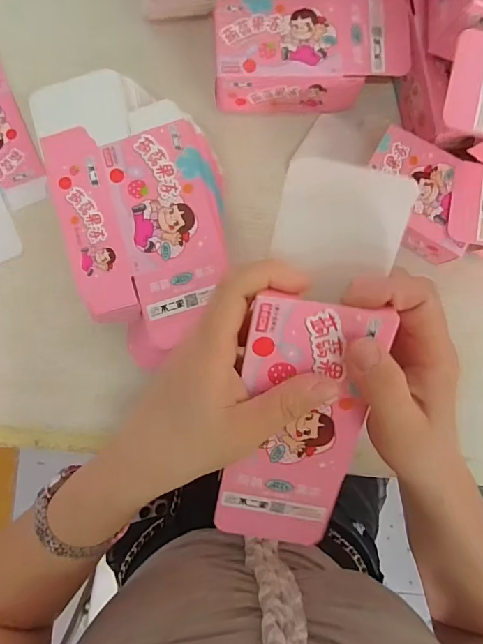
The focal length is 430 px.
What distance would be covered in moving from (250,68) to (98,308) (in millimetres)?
234

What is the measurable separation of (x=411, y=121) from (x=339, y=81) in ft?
0.244

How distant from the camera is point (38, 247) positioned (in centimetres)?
39.6

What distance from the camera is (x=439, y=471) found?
232 millimetres

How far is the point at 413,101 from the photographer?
382mm

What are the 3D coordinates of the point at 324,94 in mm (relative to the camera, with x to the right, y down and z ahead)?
(74, -201, 388)

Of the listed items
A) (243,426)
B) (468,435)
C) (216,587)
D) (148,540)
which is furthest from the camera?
(148,540)

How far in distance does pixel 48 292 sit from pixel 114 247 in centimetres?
10.6

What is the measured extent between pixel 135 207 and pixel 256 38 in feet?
0.586

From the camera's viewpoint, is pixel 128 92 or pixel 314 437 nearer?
pixel 314 437

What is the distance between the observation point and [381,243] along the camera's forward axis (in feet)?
0.774

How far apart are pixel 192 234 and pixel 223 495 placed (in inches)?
7.22

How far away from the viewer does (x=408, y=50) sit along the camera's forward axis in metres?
0.372

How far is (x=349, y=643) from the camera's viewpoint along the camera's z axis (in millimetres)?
242

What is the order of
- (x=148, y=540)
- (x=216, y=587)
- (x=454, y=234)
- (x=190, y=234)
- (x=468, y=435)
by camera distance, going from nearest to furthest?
1. (x=216, y=587)
2. (x=190, y=234)
3. (x=454, y=234)
4. (x=468, y=435)
5. (x=148, y=540)

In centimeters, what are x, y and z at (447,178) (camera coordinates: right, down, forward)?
(17.0, -11.8, 35.7)

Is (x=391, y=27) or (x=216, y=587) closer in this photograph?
(x=216, y=587)

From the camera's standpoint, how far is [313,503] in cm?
25.6

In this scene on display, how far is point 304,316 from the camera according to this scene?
0.682ft

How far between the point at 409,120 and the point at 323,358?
28.8cm

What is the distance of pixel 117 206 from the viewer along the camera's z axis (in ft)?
1.077

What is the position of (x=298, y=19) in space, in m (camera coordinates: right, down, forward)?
(0.047, -0.251, 0.366)
